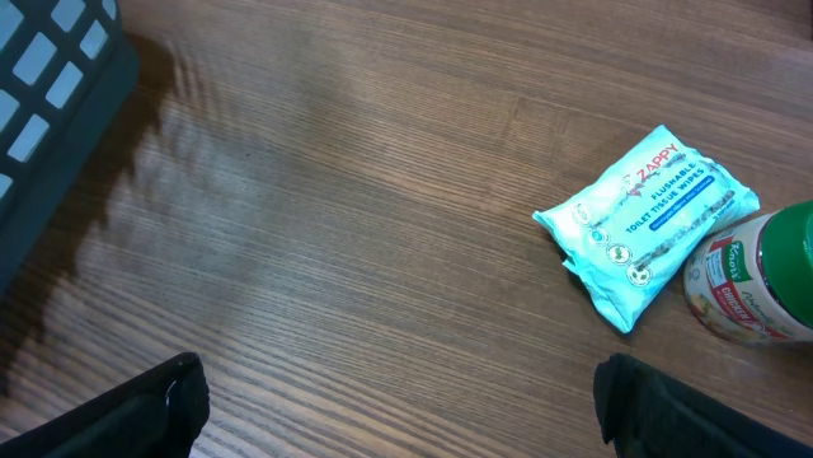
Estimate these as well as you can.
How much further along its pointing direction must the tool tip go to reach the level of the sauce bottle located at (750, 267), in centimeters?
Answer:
The sauce bottle located at (750, 267) lies ahead of the gripper tips, along the gripper axis, by 10.5 centimeters.
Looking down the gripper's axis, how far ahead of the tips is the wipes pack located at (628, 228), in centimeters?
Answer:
Along the gripper's pointing direction, the wipes pack located at (628, 228) lies ahead of the fingertips by 14.9 centimeters.
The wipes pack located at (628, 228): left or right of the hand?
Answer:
The wipes pack located at (628, 228) lies to the gripper's right.
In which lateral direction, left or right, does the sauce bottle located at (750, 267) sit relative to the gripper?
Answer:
For alignment with the sauce bottle located at (750, 267), the direction of travel is right.
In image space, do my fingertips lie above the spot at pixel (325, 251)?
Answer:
No.
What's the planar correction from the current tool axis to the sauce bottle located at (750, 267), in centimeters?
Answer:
Aligning the claw with the sauce bottle located at (750, 267) in gripper coordinates takes 17.3 centimeters right and 3.5 centimeters down.
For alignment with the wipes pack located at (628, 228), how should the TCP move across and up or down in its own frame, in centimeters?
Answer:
The alignment correction needed for the wipes pack located at (628, 228) in gripper coordinates is 13.2 centimeters right and 3.4 centimeters down.
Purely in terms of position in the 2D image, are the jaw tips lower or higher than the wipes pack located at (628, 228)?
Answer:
The jaw tips are lower in the 2D image.
